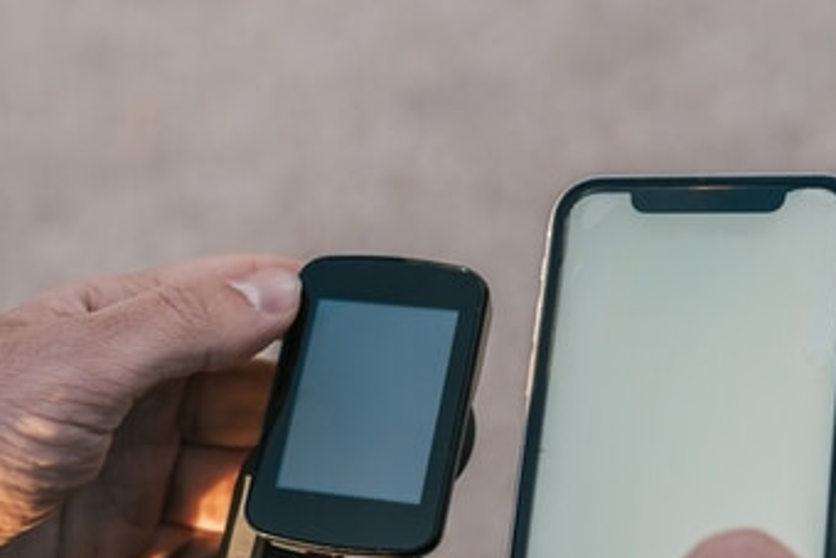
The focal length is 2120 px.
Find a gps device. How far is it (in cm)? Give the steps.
Pixel: (370, 409)
Edges: (325, 551), (414, 259)
Apparent span = √((414 − 325)² + (551 − 259)²) = 305 px
Actual span ≈ 7.3 cm
Depth = focal length × actual span / apparent span = 2120 × 7.3 / 305 = 50.7 cm
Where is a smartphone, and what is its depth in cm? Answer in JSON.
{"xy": [657, 473], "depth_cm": 46.6}
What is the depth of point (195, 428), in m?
0.595
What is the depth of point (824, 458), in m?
0.458
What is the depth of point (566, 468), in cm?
47.0
